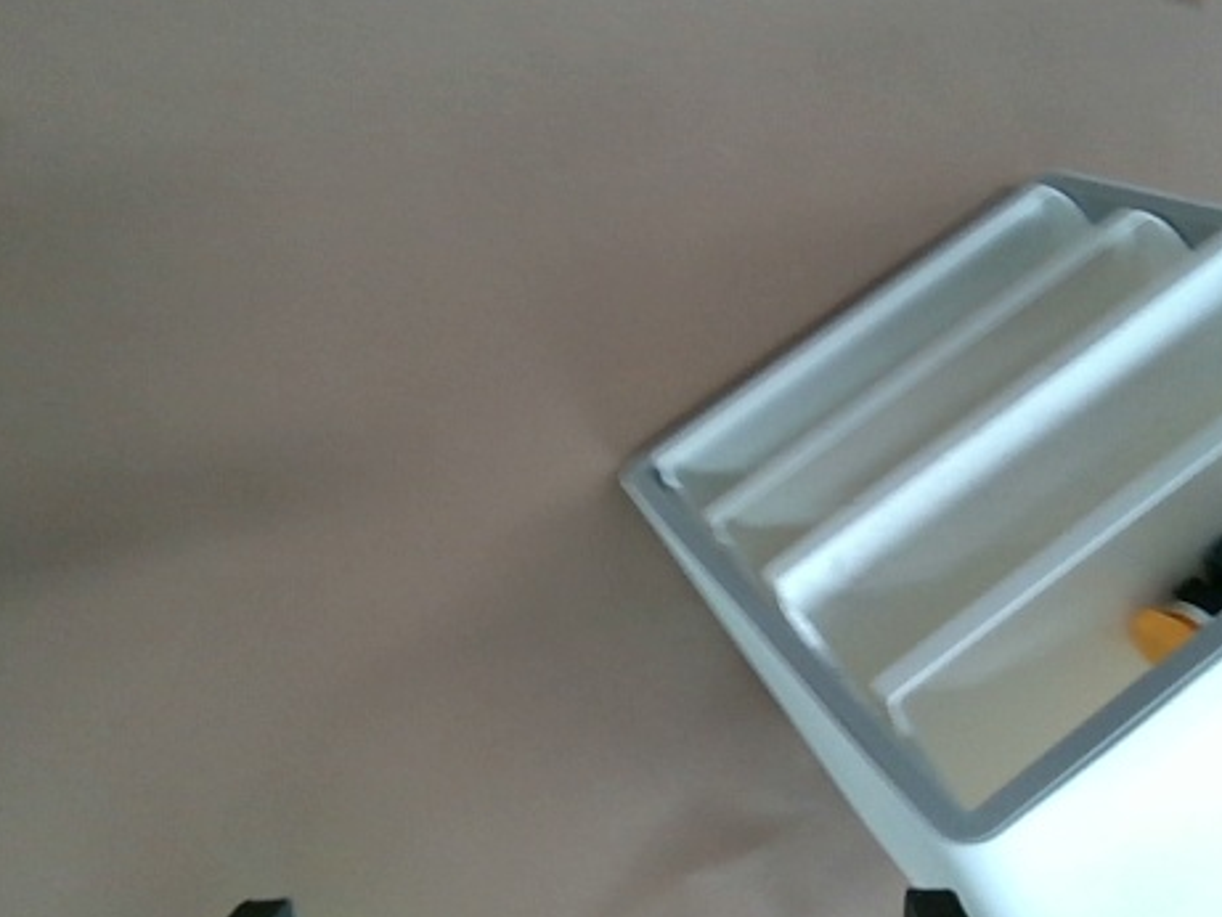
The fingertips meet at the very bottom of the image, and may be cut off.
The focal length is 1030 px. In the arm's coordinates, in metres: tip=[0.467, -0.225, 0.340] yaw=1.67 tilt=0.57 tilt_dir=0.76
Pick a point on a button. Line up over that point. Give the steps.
Button: pixel (1207, 589)
Going straight down, the gripper lands at: (350, 301)
Offset right in the image ≈ 0.274 m
Offset up in the image ≈ -0.082 m
Image right, in the arm's axes = (cos(yaw), sin(yaw)) = (cos(1.67), sin(1.67)) = (-0.099, 0.995)
Image up, in the arm's axes = (-sin(yaw), cos(yaw)) = (-0.995, -0.099)
Move = offset right × image right + offset up × image up = 0.274 × (-0.099, 0.995) + (-0.082) × (-0.995, -0.099) = (0.054, 0.281) m
Target = tip + move = (0.467, -0.225) + (0.054, 0.281) = (0.521, 0.056) m
Length of the move = √(0.054² + 0.281²) = 0.286 m
Already lined up (within 0.02 m)? 0.286 ≥ 0.02, so no
